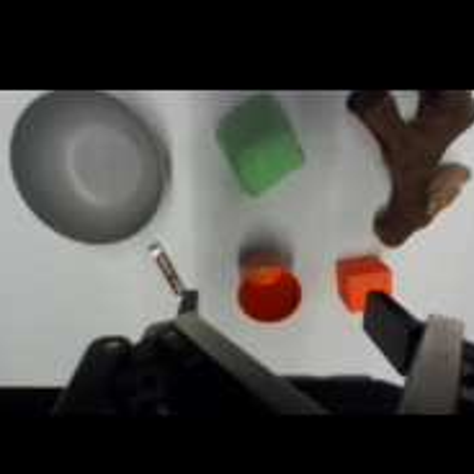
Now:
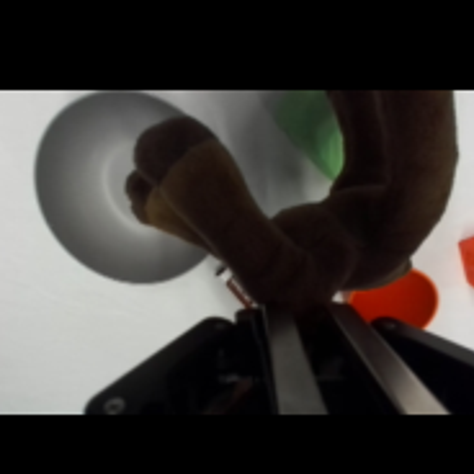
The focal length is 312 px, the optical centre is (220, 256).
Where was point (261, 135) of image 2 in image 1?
[202, 149]
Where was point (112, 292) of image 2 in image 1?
[60, 249]
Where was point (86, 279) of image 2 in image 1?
[39, 234]
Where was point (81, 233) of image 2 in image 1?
[41, 194]
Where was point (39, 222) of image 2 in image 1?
[7, 177]
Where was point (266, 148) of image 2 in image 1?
[205, 159]
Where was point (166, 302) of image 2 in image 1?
[105, 266]
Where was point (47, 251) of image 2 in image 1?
[9, 203]
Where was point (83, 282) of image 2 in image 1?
[36, 235]
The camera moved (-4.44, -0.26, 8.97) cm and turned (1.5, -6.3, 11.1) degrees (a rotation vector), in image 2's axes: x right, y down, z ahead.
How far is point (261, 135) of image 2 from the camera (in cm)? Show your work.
Match in image 1: (202, 149)
Lens distortion: small
With the camera's turn undone = (202, 149) rotated by (-1.5, 6.3, -11.1) degrees = (217, 160)
Parallax in x = 217 - 261 = -44 px
Pixels from centre = 217 - 220 = -3 px
Depth = (focal length · move right - pixels from centre · move ahead) / parallax = (312 · (-4.44) - (-3) · 8.97) / (-44) = (-1385.28 - (-26.91)) / (-44) = -1358.37 / (-44) = 30.9 cm
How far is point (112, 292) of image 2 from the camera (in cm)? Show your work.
Match in image 1: (60, 249)
Lens distortion: small
With the camera's turn undone = (60, 249) rotated by (-1.5, 6.3, -11.1) degrees = (103, 284)
Parallax in x = 103 - 112 = -9 px, too small to triangulate
Estimated depth ≈ 38.3 cm
